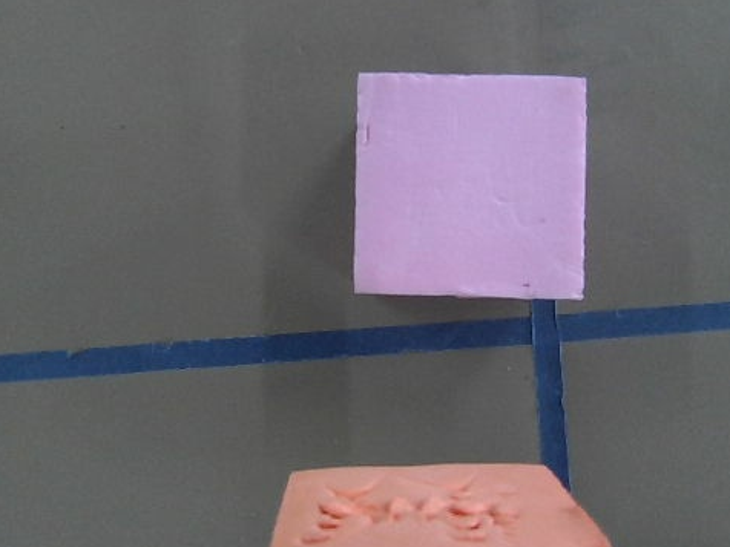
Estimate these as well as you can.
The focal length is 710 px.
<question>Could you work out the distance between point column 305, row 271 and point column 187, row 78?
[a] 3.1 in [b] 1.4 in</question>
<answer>[a]</answer>
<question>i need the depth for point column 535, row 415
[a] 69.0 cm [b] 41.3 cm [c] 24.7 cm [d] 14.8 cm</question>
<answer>[c]</answer>
